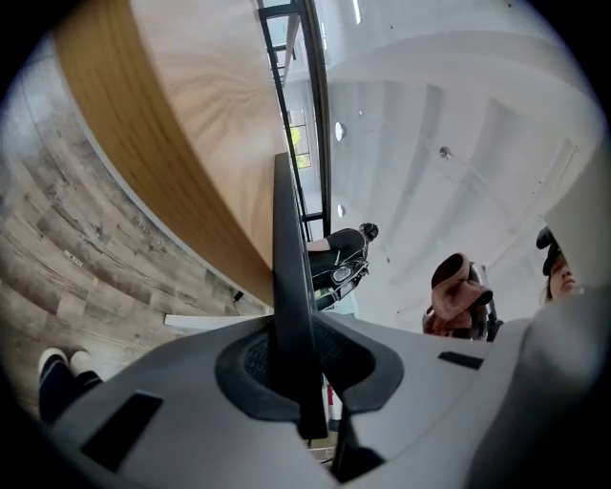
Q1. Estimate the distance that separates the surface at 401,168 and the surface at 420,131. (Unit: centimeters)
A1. approx. 116.3 centimeters

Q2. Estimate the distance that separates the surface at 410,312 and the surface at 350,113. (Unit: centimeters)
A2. approx. 757.1 centimeters

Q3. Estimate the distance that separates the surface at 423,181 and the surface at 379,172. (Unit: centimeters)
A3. approx. 181.7 centimeters

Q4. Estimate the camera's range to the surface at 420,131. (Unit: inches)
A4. approx. 88.7 inches

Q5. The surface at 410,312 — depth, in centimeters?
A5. approx. 387.6 centimeters

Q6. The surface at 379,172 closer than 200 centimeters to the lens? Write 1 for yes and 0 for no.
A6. 0

